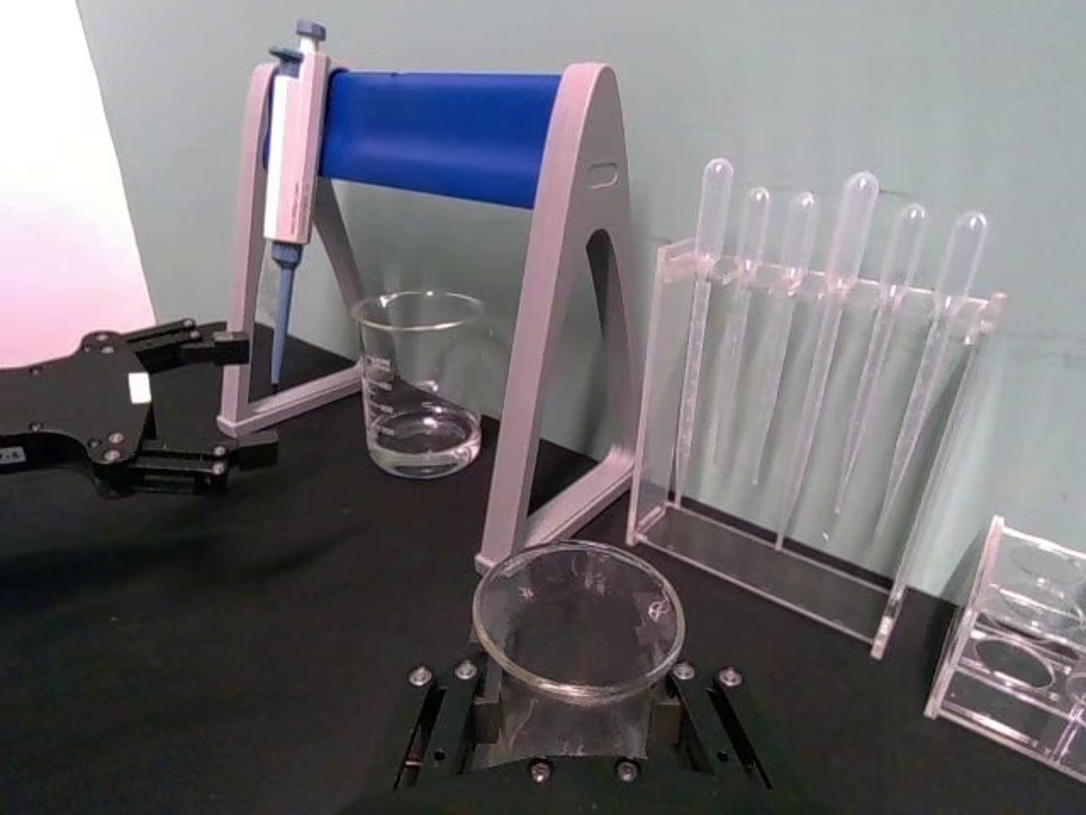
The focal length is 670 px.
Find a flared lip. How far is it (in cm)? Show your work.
Location: (472, 306)
Opposite edges: (352, 311), (484, 311)
Size in the image = 484 - 352 = 132 px
Real size: about 9.2 cm
Depth = focal length * real size / size in the image = 670 * 9.2 / 132 = 46.7 cm
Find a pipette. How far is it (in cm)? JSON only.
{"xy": [910, 224], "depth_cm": 28.7}
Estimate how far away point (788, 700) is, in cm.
31.5
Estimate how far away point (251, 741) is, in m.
0.288
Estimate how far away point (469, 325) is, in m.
0.444
